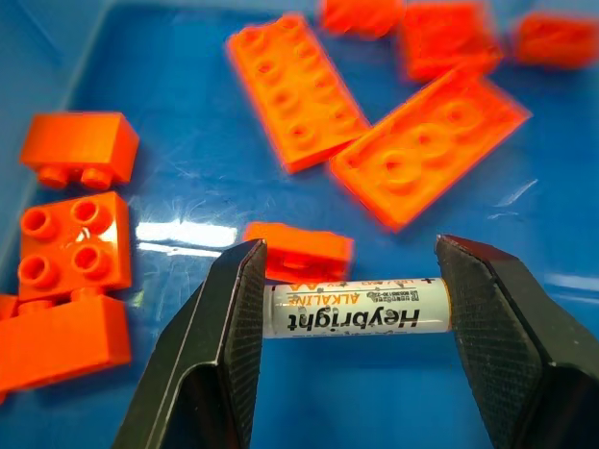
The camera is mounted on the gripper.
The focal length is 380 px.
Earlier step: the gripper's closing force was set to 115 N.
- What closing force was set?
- The closing force was set to 115 N.
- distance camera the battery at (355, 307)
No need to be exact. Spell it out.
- Ninety-eight millimetres
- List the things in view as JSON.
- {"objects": ["battery", "orange toy bricks", "blue tray", "black gripper fingers"]}
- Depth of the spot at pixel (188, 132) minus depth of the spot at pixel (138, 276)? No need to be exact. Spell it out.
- Twenty-three millimetres
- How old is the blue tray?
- Can't tell from the photo.
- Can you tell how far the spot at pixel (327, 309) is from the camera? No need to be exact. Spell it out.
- Ninety-eight millimetres
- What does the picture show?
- A black gripper holds a white and orange Heybright alkaline battery over a blue tray with orange toy bricks in it.
